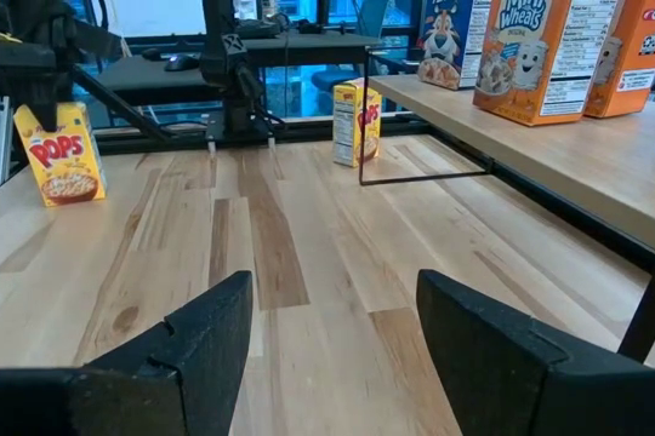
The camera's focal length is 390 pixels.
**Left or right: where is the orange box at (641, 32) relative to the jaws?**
Right.

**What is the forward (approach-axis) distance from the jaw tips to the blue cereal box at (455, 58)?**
32.6 centimetres.

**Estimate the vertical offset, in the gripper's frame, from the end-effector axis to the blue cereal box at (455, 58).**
Up: 7.0 centimetres.

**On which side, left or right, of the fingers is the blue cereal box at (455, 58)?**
Right.

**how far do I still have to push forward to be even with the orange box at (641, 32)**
19.5 centimetres.

